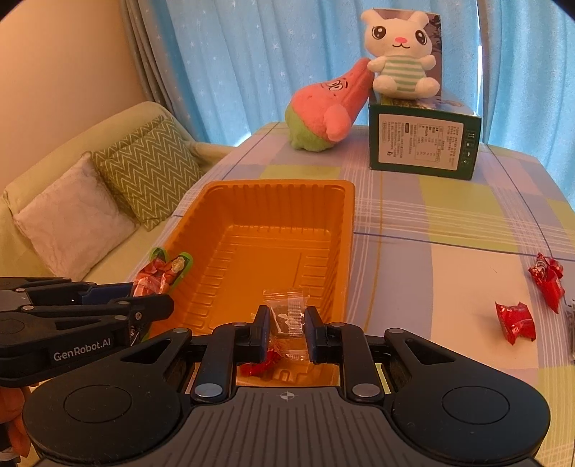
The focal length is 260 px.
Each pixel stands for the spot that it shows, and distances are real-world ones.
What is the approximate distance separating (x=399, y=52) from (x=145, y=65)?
54.99 inches

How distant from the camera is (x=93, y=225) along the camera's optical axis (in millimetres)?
872

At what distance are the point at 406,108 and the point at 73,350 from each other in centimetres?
49.2

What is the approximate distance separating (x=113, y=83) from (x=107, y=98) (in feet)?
0.30

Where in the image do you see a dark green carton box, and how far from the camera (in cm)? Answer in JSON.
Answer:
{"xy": [424, 144], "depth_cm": 40.0}

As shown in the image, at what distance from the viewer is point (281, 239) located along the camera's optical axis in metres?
0.37

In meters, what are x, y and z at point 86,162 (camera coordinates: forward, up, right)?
(0.860, 0.367, -0.843)

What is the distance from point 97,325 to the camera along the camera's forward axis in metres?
0.10

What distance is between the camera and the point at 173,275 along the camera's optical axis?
205 millimetres

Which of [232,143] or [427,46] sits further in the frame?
[232,143]

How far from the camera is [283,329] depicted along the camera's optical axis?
0.13m

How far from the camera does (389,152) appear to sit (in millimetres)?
434

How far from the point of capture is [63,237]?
784 mm

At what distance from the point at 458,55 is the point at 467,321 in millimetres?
618

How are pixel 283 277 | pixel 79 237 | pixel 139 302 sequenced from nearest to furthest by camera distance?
1. pixel 139 302
2. pixel 283 277
3. pixel 79 237

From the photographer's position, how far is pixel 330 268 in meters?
0.30

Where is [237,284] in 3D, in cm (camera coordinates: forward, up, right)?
(32.9, -4.4, -6.1)

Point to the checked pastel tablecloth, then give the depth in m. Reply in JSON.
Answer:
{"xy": [431, 223], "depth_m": 0.352}

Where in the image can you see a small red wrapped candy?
(257, 366)

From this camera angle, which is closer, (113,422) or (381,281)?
(113,422)
